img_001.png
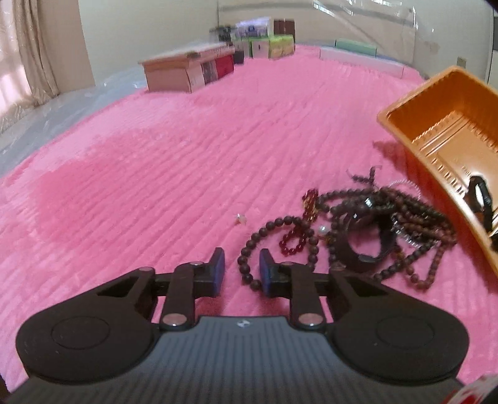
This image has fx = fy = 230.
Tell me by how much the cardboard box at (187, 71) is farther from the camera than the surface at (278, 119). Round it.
Something like 12 centimetres.

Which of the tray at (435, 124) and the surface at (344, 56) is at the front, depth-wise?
Pretty sure it's the tray at (435, 124).

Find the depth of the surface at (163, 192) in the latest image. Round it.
Around 23 centimetres.

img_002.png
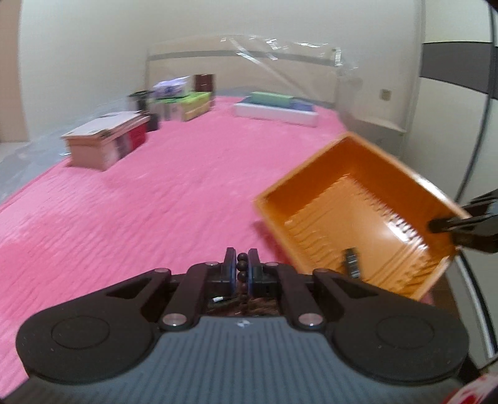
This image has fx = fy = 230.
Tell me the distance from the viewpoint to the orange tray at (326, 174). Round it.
37 centimetres from the camera.

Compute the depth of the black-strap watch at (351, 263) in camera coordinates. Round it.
Close to 26 centimetres.

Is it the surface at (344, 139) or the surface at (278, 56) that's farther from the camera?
It would be the surface at (278, 56).

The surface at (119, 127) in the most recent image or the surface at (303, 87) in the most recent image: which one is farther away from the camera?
The surface at (303, 87) in the most recent image is further away.

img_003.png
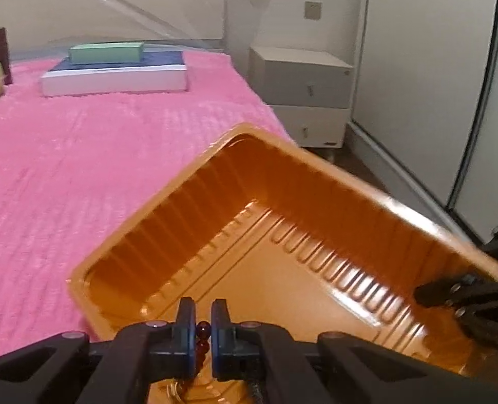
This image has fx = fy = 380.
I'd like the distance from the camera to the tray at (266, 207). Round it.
Depth: 33 centimetres.

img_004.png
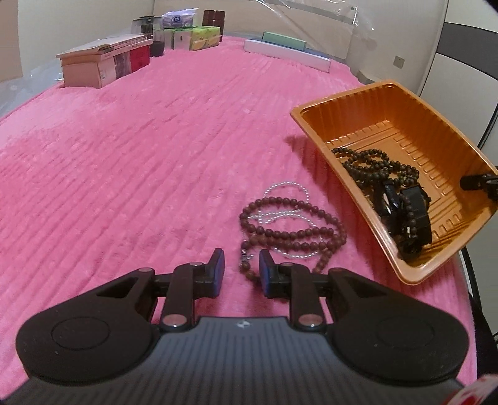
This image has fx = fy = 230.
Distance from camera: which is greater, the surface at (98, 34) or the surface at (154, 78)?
the surface at (98, 34)

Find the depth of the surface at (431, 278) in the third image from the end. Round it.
19 centimetres or so.

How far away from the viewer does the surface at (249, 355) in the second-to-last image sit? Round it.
10 centimetres, roughly.

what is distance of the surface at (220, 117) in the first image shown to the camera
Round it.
Its depth is about 36 centimetres.

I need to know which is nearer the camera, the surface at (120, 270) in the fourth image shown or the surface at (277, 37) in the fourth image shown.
The surface at (120, 270) in the fourth image shown is nearer.

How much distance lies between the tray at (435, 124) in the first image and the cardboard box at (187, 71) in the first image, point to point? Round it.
Approximately 50 centimetres.

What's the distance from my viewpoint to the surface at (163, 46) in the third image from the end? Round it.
Roughly 156 centimetres from the viewpoint.

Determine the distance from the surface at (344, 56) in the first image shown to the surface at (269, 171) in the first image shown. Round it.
It comes to 79 centimetres.

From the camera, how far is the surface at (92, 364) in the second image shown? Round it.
Somewhere near 4 centimetres.

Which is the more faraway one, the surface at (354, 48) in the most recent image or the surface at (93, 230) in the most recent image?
the surface at (354, 48) in the most recent image

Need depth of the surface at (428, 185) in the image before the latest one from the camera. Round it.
136 centimetres or so.

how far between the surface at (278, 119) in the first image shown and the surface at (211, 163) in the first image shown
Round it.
roughly 14 centimetres

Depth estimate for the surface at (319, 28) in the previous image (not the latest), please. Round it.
Close to 172 centimetres.

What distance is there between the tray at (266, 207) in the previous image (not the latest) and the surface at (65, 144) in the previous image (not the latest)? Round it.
Approximately 40 centimetres.

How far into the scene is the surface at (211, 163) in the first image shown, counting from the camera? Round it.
Maybe 27 centimetres.

